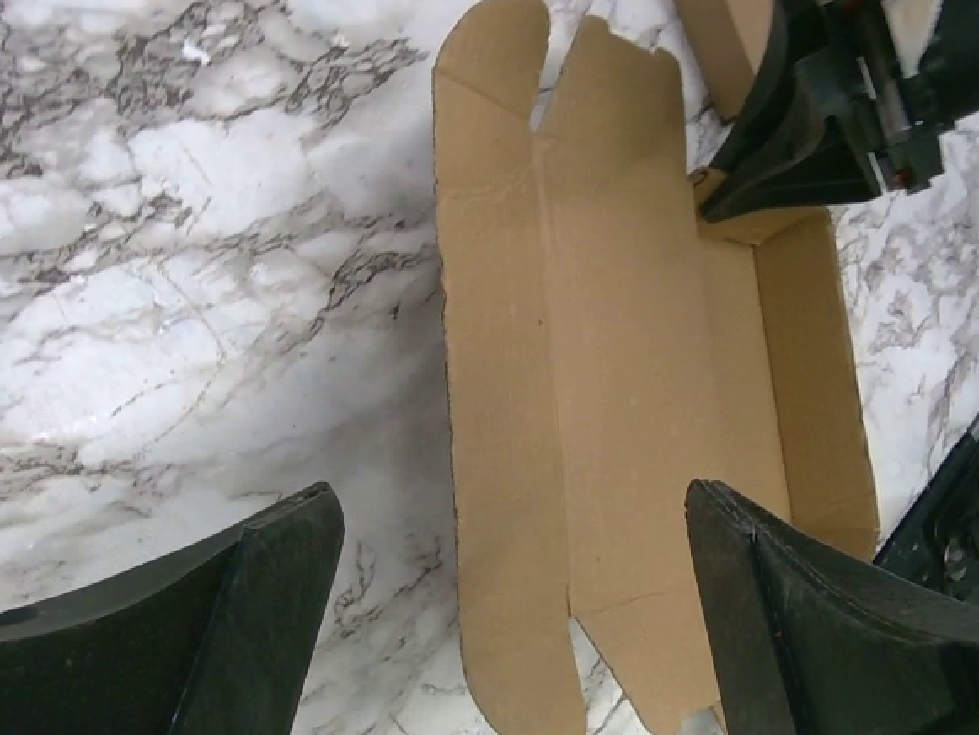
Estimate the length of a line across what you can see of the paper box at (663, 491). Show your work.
Physical size ≈ 25.9 cm
Edges: (639, 49), (677, 731)
Size in the image = √((677 − 639)² + (731 − 49)²) = 683 px
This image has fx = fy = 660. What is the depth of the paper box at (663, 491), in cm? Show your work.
Distance = focal length × physical size ÷ size in the image = 660 × 25.9 ÷ 683 = 25.0 cm
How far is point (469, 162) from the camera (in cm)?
20.5
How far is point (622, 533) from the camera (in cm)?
24.6
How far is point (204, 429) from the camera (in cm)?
22.5
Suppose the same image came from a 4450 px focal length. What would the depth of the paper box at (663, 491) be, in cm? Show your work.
Distance = focal length × physical size ÷ size in the image = 4450 × 25.9 ÷ 683 = 168.7 cm
